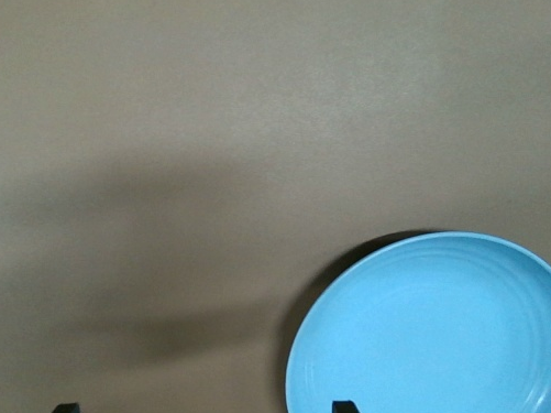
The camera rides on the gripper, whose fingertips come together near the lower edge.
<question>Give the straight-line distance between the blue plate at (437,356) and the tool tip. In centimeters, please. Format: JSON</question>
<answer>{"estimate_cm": 19.9}</answer>
